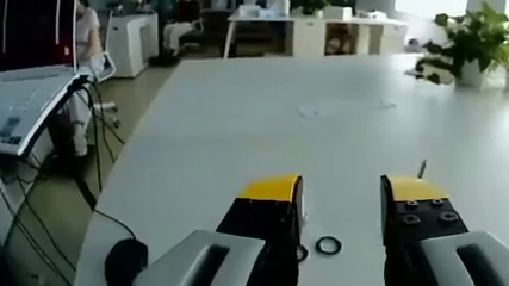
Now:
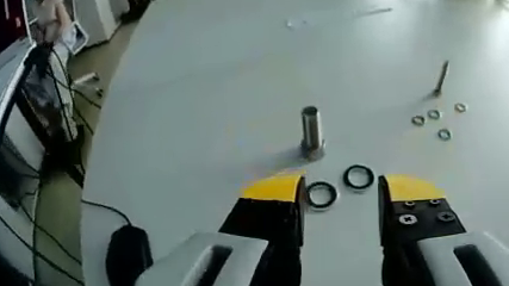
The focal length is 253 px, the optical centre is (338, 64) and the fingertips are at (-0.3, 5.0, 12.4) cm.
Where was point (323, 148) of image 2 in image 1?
[305, 219]
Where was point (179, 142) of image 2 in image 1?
[190, 191]
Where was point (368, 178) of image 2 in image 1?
[337, 246]
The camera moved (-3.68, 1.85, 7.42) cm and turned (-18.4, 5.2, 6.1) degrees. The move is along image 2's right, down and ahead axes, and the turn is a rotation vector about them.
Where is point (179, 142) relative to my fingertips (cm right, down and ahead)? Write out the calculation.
Match in image 1: (190, 191)
Lens distortion: too large to triangulate
Depth by eye: about 28.1 cm
Right of the camera: about -21.5 cm
Down from the camera: about 10.6 cm
Offset = (right, down, depth) - fingertips = (-21.5, 10.6, 28.1) - (-0.3, 5.0, 12.4) = (-21.2, 5.6, 15.7) cm
Between the fingers? no
